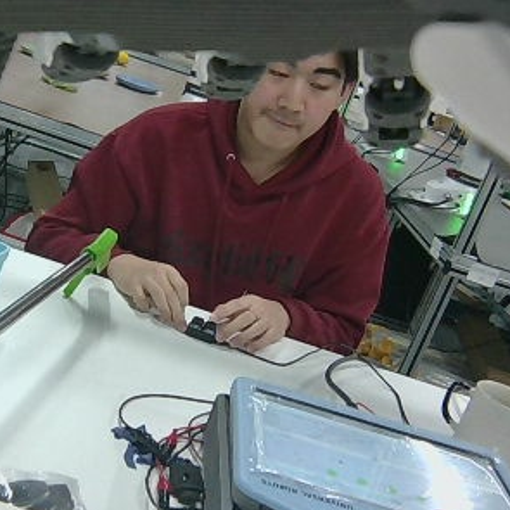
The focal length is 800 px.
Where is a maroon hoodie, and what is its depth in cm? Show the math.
Location: (296, 239)
Opposite edges: (89, 154), (385, 249)
Span in the image = sqrt((385 - 89)^2 + (249 - 154)^2) = 311 px
Real span: about 54.9 cm
Distance from the camera = focal length * real span / span in the image = 800 * 54.9 / 311 = 141.2 cm
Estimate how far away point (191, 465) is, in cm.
79.3
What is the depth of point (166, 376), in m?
1.005
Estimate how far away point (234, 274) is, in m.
1.373
